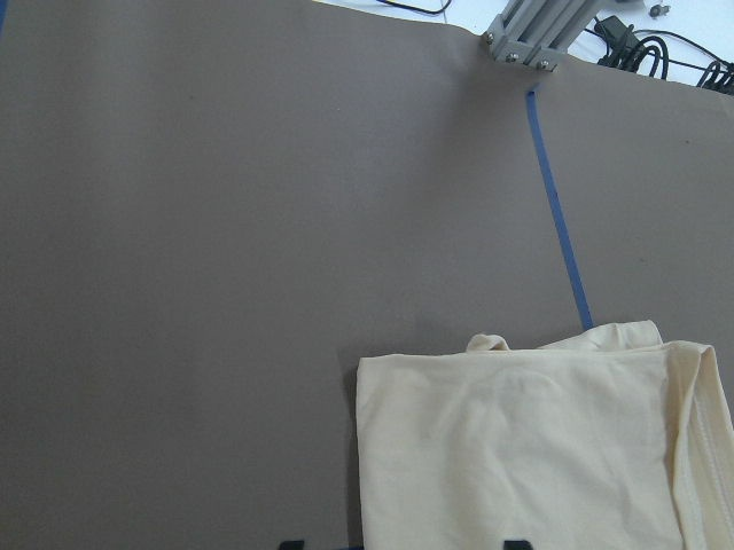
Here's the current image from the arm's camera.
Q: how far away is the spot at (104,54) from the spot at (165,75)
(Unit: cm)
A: 3.8
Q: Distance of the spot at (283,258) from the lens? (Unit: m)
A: 0.328
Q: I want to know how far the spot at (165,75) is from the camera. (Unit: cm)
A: 35.2
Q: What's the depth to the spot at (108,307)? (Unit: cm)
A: 28.2
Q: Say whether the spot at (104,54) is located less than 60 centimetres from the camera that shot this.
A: Yes
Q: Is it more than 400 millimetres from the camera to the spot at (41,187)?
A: No
